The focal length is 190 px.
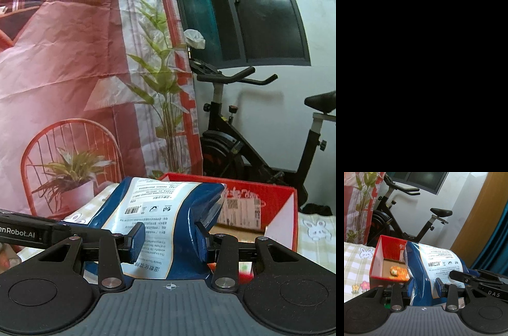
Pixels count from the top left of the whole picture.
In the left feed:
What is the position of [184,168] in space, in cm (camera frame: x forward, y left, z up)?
(106.1, -9.3, 0.0)

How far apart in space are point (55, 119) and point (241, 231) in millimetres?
666

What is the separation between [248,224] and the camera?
1.295ft

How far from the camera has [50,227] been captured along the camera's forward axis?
12.0 cm

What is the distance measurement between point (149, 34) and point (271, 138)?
965 millimetres

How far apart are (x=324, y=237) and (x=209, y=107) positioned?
0.963 meters

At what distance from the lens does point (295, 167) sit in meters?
1.067

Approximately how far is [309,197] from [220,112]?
32.91 inches

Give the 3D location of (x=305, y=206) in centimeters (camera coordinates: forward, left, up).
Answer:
(103.2, -92.5, -23.9)

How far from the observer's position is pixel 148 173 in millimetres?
908

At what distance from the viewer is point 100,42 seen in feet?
2.019

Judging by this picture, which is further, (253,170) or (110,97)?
(253,170)

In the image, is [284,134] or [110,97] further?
[284,134]

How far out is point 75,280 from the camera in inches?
2.00

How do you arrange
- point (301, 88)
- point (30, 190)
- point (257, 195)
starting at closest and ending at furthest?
1. point (257, 195)
2. point (30, 190)
3. point (301, 88)

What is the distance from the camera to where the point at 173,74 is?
0.896 metres

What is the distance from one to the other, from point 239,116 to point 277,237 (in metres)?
1.152

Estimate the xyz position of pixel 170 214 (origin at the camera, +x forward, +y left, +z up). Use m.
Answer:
(0.141, -0.001, -0.035)

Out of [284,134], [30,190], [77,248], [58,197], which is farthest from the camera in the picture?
[284,134]

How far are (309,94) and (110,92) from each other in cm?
109.3

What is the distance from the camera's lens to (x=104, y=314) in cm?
3.9

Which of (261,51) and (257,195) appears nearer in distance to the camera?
(257,195)

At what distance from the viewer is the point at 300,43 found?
83.1cm
